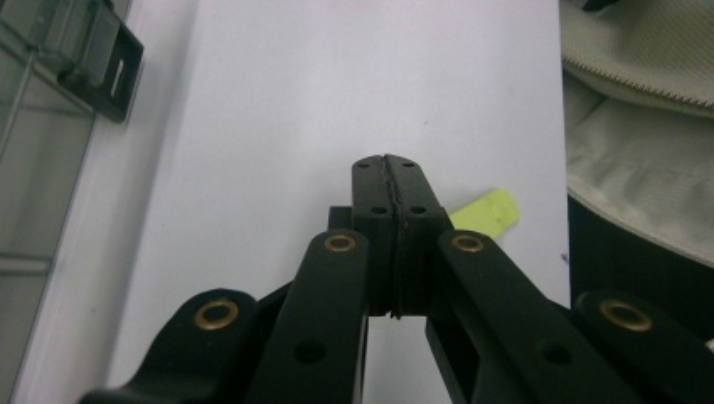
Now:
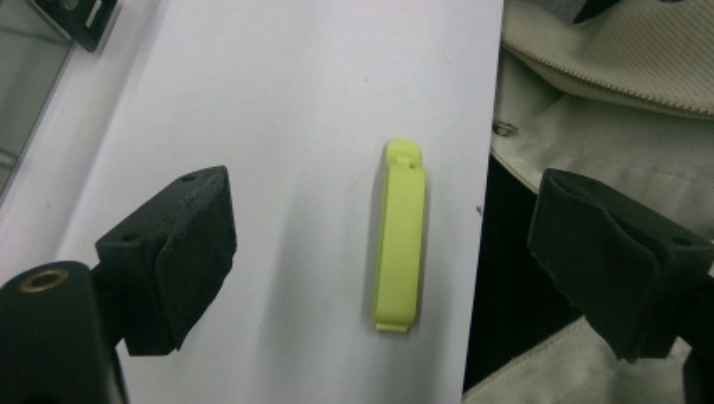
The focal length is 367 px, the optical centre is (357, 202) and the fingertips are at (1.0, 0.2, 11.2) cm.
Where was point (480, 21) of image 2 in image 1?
[538, 40]
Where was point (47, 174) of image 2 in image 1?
[87, 273]
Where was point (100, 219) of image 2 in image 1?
[152, 320]
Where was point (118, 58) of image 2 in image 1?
[148, 124]
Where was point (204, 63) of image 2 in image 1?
[245, 119]
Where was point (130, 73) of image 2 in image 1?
[164, 140]
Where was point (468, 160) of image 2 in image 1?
[547, 204]
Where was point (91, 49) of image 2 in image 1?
[118, 120]
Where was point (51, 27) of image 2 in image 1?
[71, 102]
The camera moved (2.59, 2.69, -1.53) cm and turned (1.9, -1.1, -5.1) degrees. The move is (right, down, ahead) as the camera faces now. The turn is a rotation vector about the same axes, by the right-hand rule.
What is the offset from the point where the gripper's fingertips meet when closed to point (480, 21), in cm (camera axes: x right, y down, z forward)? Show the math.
In image 1: (538, 40)
Lens distortion: small
Without the rotation = (538, 40) rotated by (-1.9, 1.1, 5.1) degrees = (558, 70)
Shift in x = 558 - 480 = 78 px
Pixels from centre = 558 - 357 = 201 px
Depth = (focal length × move right - pixels from centre × move ahead) / shift = (367 × 2.59 - 201 × (-1.53)) / 78 = (950.53 - (-307.53)) / 78 = 1258.06 / 78 = 16.1 cm
Right of the camera = (x - centre x) × depth / focal length = (480 - 357) × 16.1 / 367 = 5.4 cm
Down from the camera = (y - centre y) × depth / focal length = (21 - 202) × 16.1 / 367 = -7.9 cm
Offset = (right, down, depth) - fingertips = (5.4, -7.9, 16.1) - (1.0, 0.2, 11.2) = (4.4, -8.1, 4.9) cm
Would closing now pinch that exact spot? no
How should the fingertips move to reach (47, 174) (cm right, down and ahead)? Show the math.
In image 1: (87, 273)
Lens distortion: small
Without the rotation = (87, 273) rotated by (-1.9, 1.1, 5.1) degrees = (90, 261)
Shift in y = 261 - 174 = 87 px
Pixels from centre = 261 - 202 = 59 px
Depth = (focal length × move down - pixels from centre × move ahead) / shift = (367 × 2.69 - 59 × (-1.53)) / 87 = (987.23 - (-90.27)) / 87 = 1077.5 / 87 = 12.4 cm
Right of the camera = (x - centre x) × depth / focal length = (47 - 357) × 12.4 / 367 = -10.5 cm
Down from the camera = (y - centre y) × depth / focal length = (174 - 202) × 12.4 / 367 = -0.9 cm
Offset = (right, down, depth) - fingertips = (-10.5, -0.9, 12.4) - (1.0, 0.2, 11.2) = (-11.5, -1.1, 1.2) cm
Would closing now pinch that exact spot? no
